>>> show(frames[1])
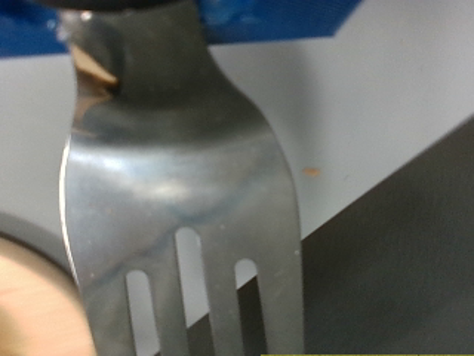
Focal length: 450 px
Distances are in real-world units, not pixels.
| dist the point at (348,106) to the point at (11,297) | 126 millimetres |
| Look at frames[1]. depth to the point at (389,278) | 337 millimetres |
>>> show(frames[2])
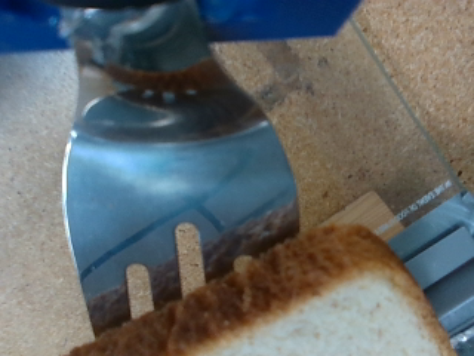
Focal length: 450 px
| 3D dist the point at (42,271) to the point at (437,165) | 207 millimetres |
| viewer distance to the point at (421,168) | 228 millimetres |
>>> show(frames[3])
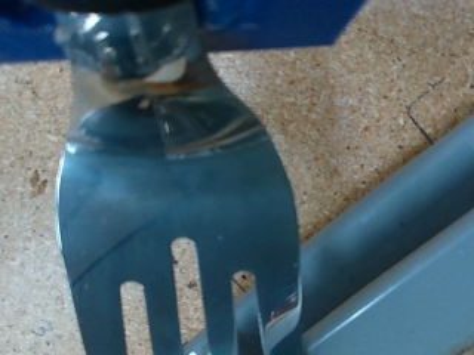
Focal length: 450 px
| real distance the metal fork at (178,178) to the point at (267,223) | 18 millimetres |
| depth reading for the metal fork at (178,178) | 80 millimetres |
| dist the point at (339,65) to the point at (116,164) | 96 millimetres |
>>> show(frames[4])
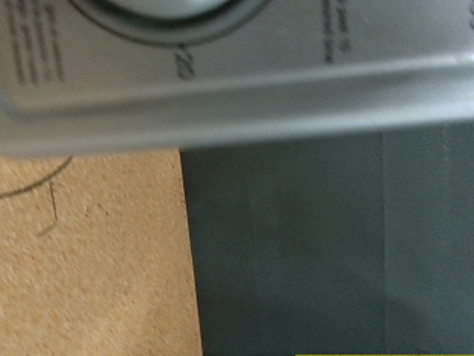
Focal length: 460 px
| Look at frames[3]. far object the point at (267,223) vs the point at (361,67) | The point at (361,67) |
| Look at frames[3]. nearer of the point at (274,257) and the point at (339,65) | The point at (274,257) |
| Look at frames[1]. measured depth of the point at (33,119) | 136 millimetres |
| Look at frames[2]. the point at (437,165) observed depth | 228 millimetres |
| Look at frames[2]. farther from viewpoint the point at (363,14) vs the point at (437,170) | The point at (437,170) |
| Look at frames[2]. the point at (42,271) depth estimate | 233 millimetres |
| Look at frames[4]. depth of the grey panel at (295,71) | 75 millimetres |
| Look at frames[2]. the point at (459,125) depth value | 221 millimetres |
